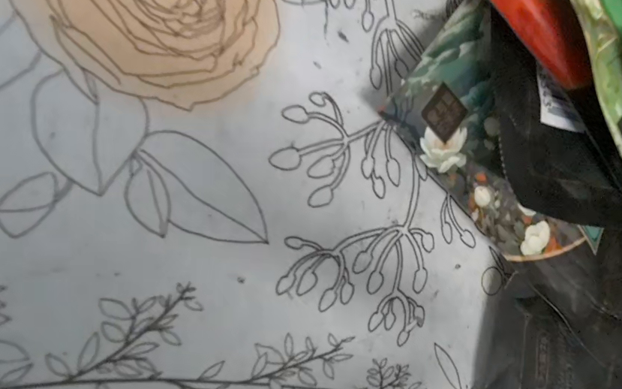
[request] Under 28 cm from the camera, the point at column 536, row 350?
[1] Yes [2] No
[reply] [1] Yes
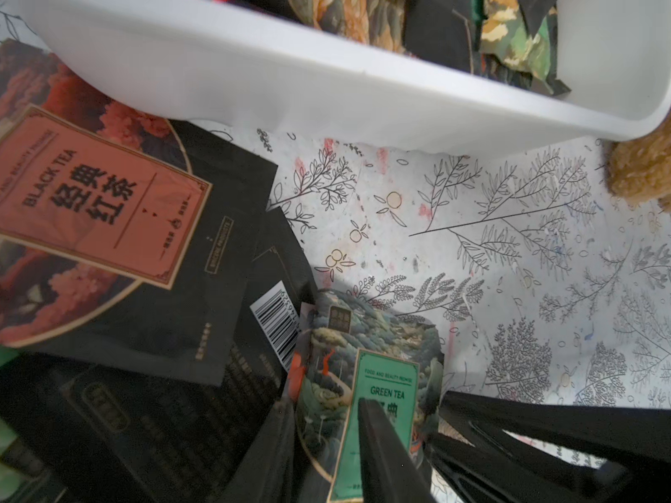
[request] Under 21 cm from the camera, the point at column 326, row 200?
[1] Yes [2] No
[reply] [1] Yes
